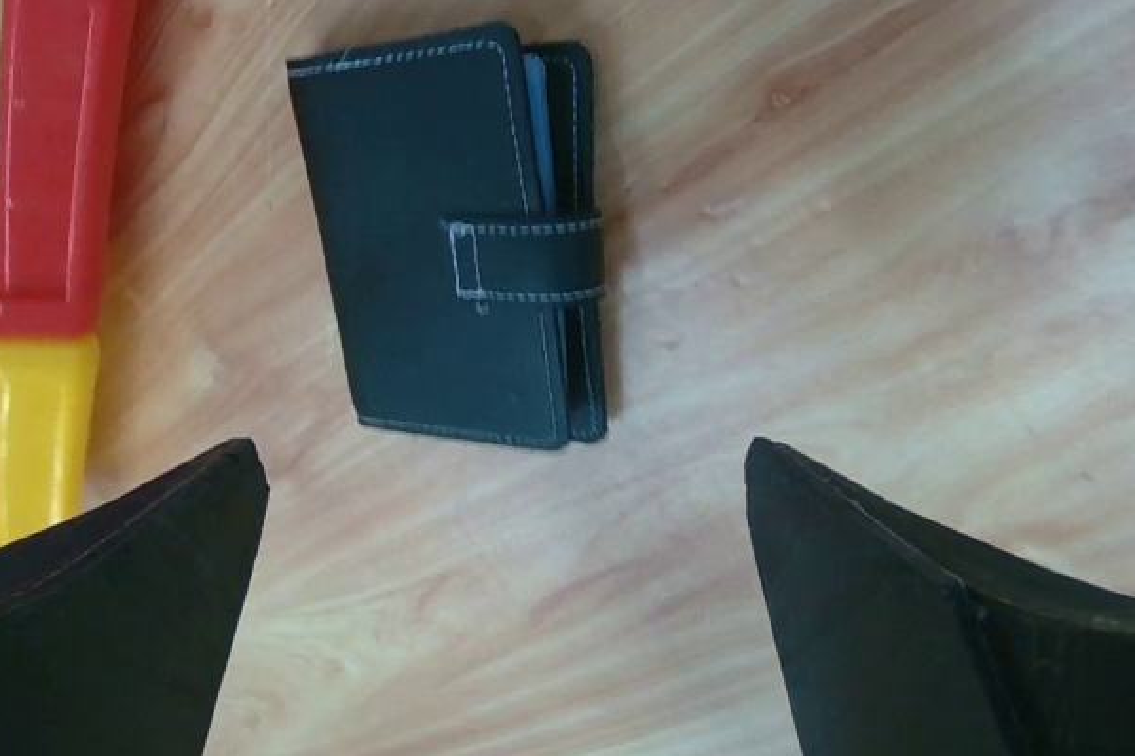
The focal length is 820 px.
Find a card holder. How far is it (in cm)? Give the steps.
Pixel: (443, 120)
Opposite edges: (433, 36), (506, 444)
Span in the image = sqrt((506 - 433)**2 + (444 - 36)**2) = 414 px
Physical span ~ 10.1 cm
Distance = focal length * physical span / span in the image = 820 * 10.1 / 414 = 20.0 cm
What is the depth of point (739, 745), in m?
0.259
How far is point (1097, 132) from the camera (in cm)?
15.8
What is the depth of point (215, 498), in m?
0.122
